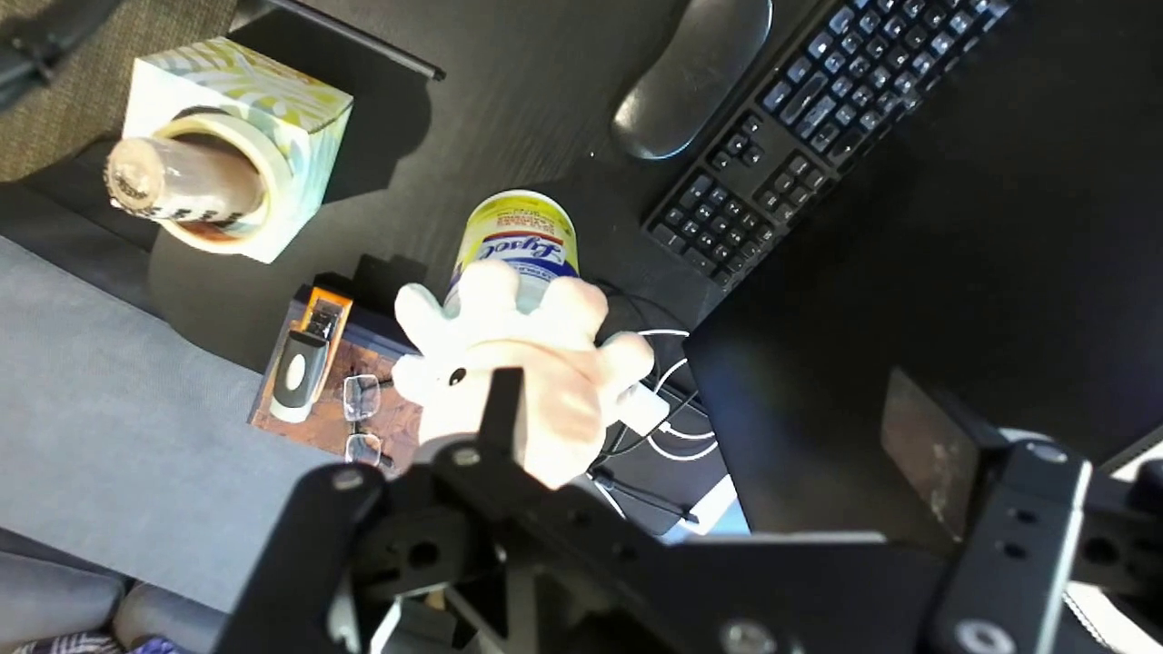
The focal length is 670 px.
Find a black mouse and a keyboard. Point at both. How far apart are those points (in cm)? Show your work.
Black mouse: at (690, 83), depth ≈ 54.0 cm
Keyboard: at (816, 119), depth ≈ 57.3 cm
Gap in the image plane ≈ 11.4 cm
Depth gap = 57.3 - 54.0 = 3.3 cm
Straight-line distance = √(gap in the image plane² + depth gap²) = √(11.4² + 3.3²) = 11.9 cm
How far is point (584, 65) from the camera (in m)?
0.570
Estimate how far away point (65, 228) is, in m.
1.008
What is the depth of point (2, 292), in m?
0.956
